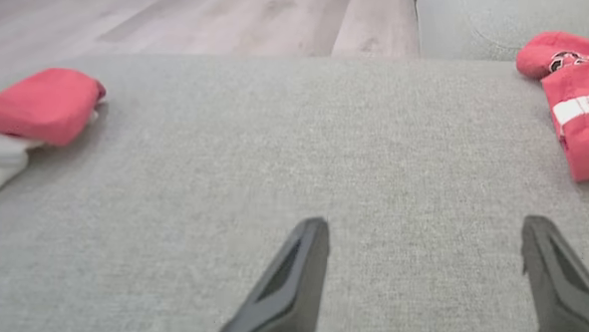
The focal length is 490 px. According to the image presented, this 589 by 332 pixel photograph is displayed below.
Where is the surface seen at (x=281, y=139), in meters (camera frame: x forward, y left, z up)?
(0.290, 0.006, 0.015)

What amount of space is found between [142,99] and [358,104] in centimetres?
14.6

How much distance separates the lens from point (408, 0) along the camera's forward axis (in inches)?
80.12

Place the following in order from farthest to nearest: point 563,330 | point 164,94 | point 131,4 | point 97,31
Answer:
1. point 131,4
2. point 97,31
3. point 164,94
4. point 563,330

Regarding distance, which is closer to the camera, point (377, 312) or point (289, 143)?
point (377, 312)

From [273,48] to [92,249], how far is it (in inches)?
55.30

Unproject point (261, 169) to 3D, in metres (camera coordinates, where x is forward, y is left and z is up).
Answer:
(0.264, 0.015, -0.002)

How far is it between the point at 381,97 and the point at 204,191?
13.9cm

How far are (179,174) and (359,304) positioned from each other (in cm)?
12.8

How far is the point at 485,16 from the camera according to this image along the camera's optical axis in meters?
0.635

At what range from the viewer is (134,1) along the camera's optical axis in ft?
6.889

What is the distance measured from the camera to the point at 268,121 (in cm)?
31.0

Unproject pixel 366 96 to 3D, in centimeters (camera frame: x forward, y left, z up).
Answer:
(33.2, -4.8, 4.7)

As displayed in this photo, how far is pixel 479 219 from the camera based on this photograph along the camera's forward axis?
0.208 m

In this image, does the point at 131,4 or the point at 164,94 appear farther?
the point at 131,4

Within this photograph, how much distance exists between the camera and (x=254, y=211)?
235 mm

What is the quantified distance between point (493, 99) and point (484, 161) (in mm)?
85

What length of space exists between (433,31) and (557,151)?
732 mm

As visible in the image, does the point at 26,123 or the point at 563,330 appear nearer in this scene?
the point at 563,330

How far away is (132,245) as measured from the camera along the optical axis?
0.227 m

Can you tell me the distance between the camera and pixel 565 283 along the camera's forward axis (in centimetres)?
7.5

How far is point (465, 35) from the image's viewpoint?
25.13 inches

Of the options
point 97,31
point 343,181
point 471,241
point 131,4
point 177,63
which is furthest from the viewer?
point 131,4
